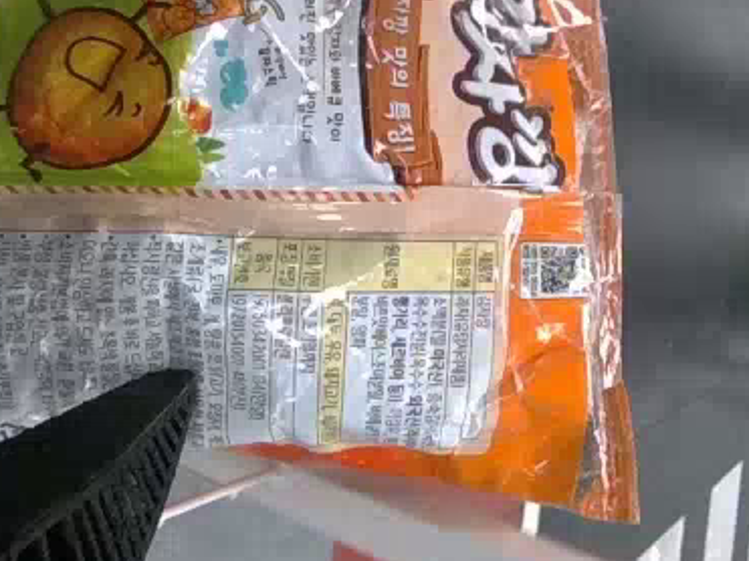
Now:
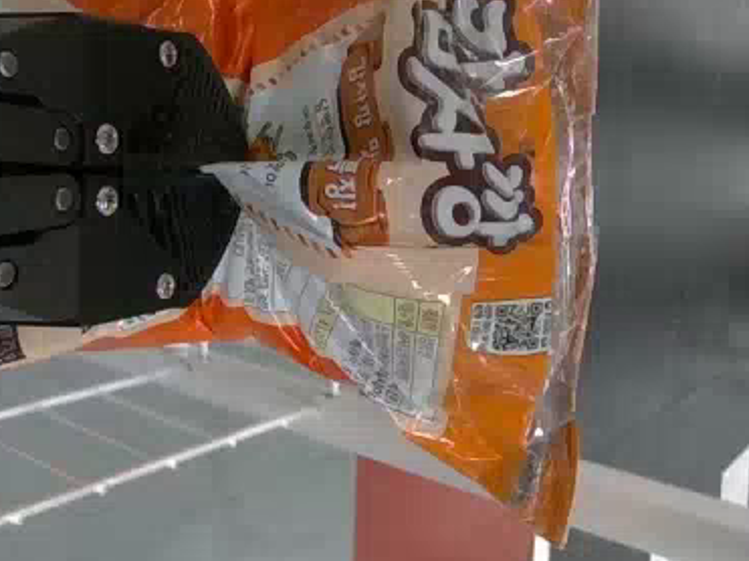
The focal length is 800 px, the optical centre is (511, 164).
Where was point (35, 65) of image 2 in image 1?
moved
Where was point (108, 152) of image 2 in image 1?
moved
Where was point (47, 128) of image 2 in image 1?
out of view
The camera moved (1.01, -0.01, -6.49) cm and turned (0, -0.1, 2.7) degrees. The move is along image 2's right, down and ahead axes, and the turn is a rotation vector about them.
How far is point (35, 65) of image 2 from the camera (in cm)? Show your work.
Match in image 1: it moved, so can't triangulate
Estimated depth ~ 12.2 cm
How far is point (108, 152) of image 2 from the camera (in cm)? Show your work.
Match in image 1: it moved, so can't triangulate
Estimated depth ~ 13.5 cm
